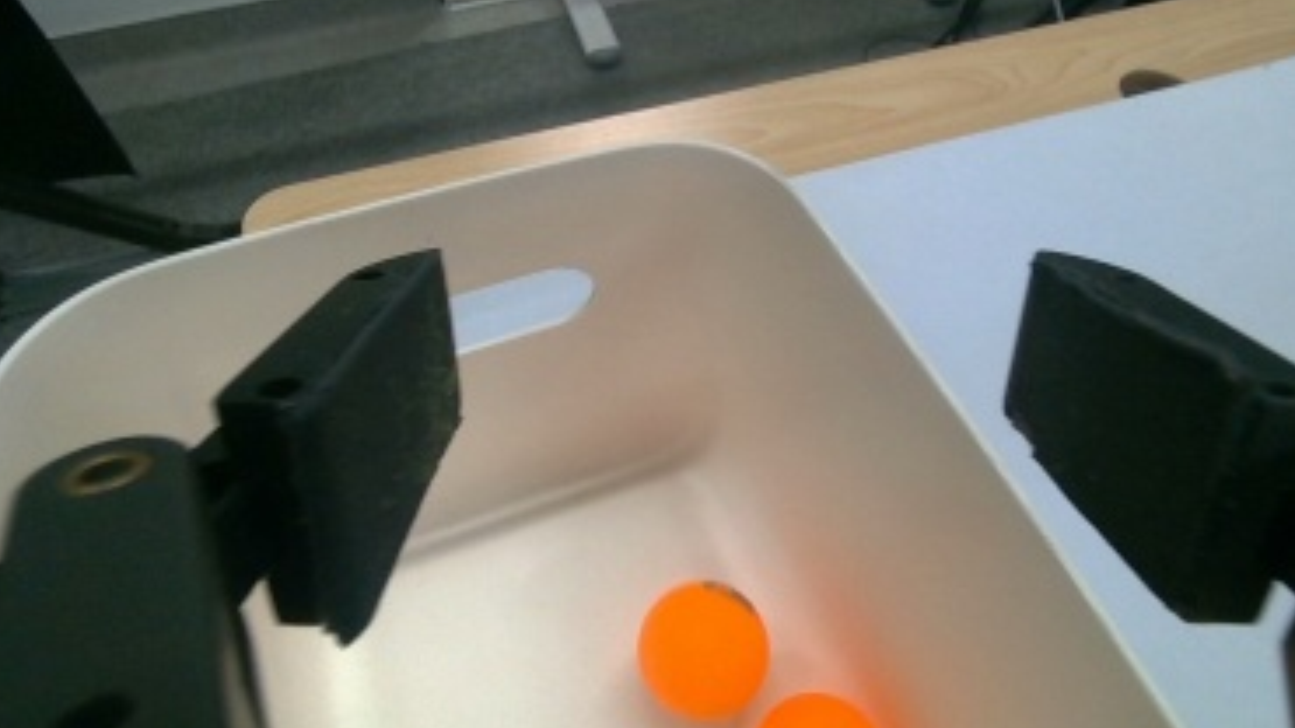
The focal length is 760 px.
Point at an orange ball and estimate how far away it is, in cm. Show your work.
Position in the image: (705, 635)
Edge pixels: (703, 582), (703, 719)
Size in pixels = 719 - 582 = 137 px
Physical size ≈ 4.1 cm
Depth = focal length × physical size / size in pixels = 760 × 4.1 / 137 = 22.7 cm
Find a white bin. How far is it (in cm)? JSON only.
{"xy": [715, 432], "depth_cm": 29.2}
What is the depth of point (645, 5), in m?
1.708
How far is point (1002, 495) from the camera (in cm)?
14.5
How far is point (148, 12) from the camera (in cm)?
155.1
